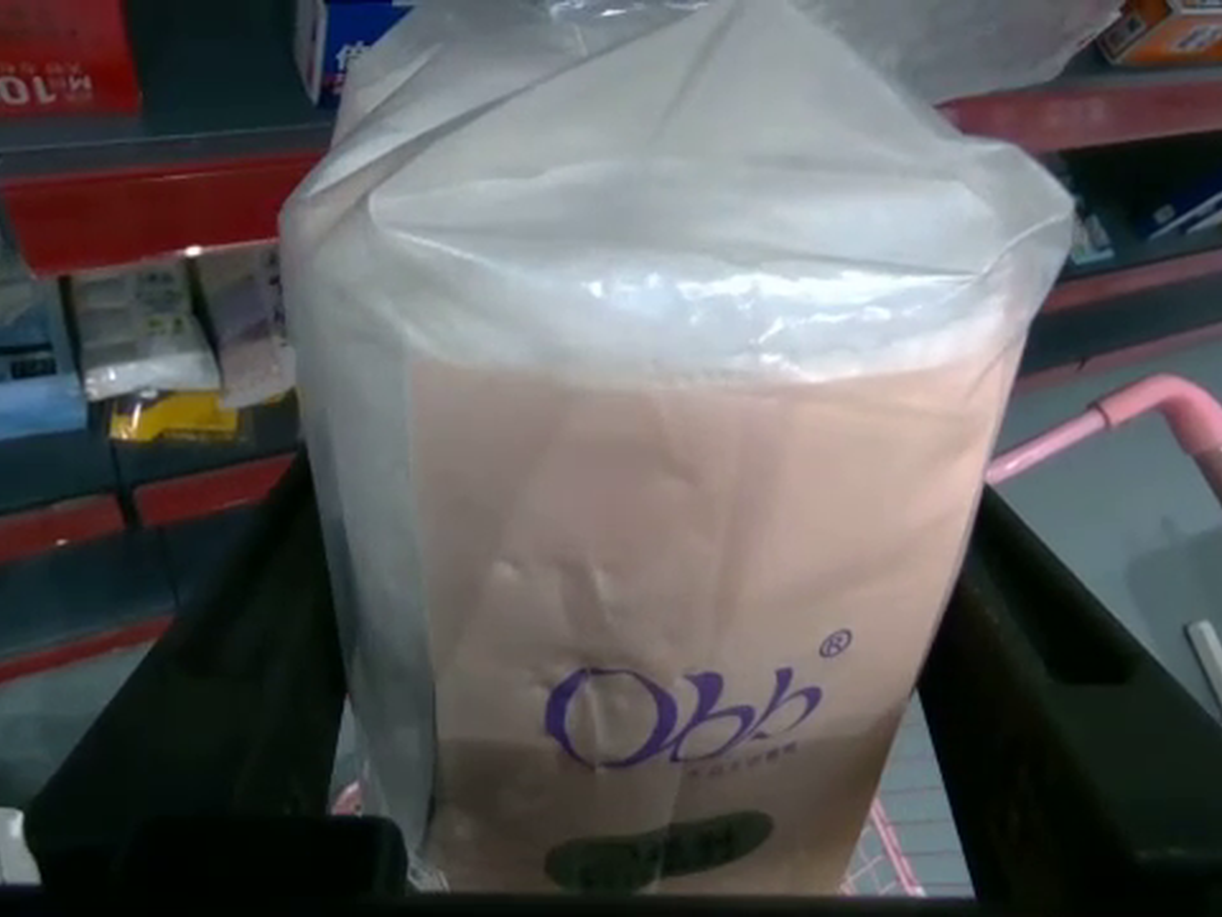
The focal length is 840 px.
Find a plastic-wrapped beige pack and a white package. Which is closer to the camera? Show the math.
Plastic-wrapped beige pack: at (670, 271), depth ≈ 6.6 cm
White package: at (143, 345), depth ≈ 66.2 cm
Depths: 6.6 < 66.2
Closer to the camera: plastic-wrapped beige pack
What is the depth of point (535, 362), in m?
0.066
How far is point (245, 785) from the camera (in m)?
0.072
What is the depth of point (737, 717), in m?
0.085
